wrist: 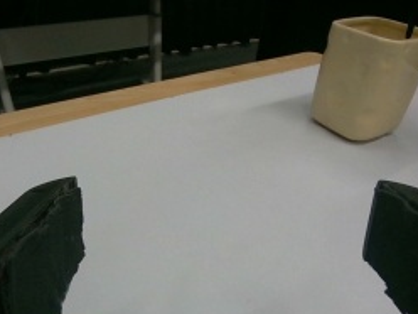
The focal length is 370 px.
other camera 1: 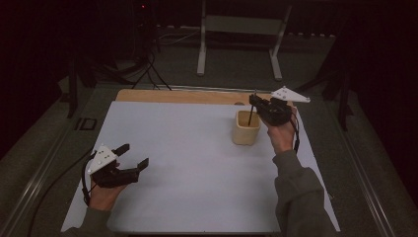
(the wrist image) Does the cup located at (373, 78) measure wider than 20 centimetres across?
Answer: No
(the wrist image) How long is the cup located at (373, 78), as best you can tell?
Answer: 14.2 centimetres
